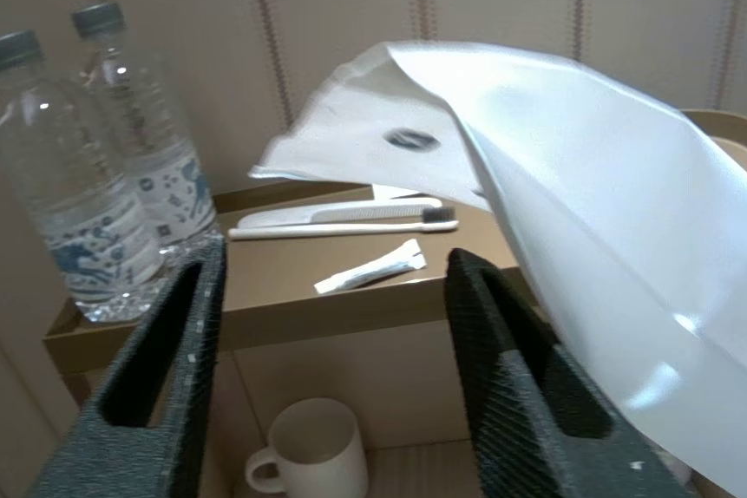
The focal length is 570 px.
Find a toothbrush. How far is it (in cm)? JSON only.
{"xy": [438, 218], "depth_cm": 39.3}
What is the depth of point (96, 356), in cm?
37.2
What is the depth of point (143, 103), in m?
0.384
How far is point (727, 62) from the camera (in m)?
0.462
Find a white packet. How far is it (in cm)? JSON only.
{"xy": [403, 259], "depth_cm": 35.4}
